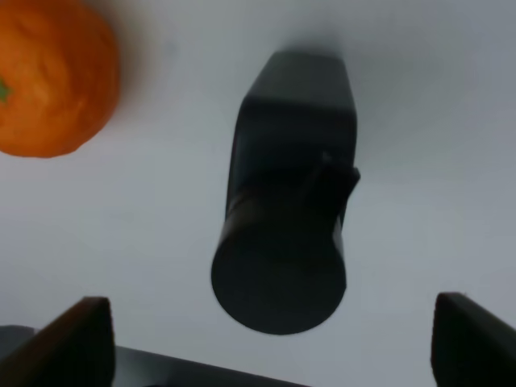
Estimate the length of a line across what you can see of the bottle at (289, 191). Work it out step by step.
True size ≈ 3.5 cm
Opposite edges: (227, 184), (347, 199)
Size in pixels = sqrt((347 - 227)^2 + (199 - 184)^2) = 121 px
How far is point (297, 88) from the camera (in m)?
0.151
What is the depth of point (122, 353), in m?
0.318
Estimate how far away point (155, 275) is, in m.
0.288
